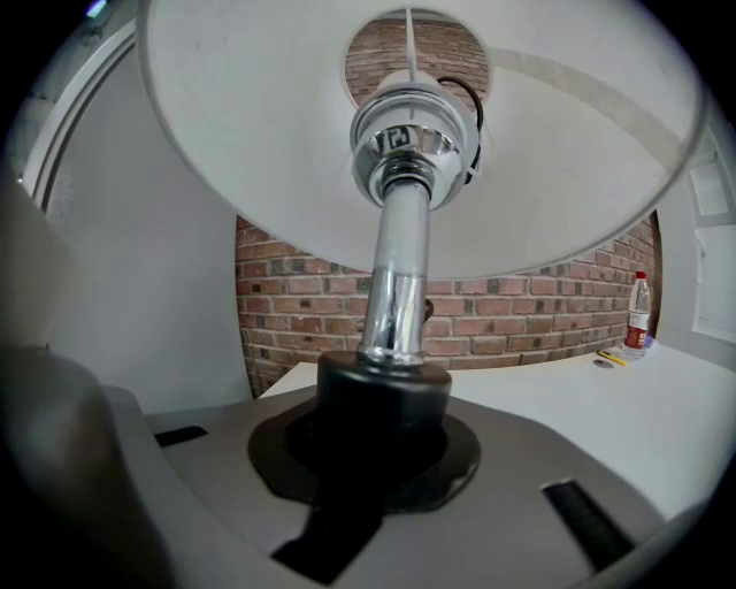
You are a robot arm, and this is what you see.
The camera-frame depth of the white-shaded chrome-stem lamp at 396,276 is 0.057 m.
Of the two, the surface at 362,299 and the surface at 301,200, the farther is the surface at 362,299.
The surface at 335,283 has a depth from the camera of 0.477 m.
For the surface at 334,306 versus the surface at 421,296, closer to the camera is the surface at 421,296.
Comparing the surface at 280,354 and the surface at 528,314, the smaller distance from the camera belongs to the surface at 528,314.
